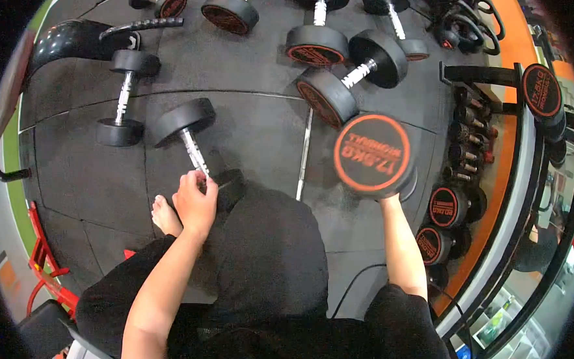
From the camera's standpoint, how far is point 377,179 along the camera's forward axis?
33.2cm

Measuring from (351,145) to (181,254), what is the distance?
385 millimetres

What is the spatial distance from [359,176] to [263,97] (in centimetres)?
34.7

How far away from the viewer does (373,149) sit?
349 mm

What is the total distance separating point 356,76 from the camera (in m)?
0.43

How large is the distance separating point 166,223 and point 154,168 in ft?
0.58

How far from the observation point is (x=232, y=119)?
53.2 cm

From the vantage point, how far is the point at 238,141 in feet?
1.76

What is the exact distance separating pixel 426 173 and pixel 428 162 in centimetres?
4.4

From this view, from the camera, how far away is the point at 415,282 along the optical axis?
0.31 metres

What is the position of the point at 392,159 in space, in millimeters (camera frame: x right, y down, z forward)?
(188, -38, 322)

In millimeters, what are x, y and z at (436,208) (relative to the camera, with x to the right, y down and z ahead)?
(612, 112, 642)

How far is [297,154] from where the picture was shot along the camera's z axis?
0.56 meters

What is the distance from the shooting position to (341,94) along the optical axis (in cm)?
37.1

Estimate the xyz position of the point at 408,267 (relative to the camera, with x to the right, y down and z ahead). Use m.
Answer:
(0.258, 0.183, 0.335)

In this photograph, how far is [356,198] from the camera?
636mm
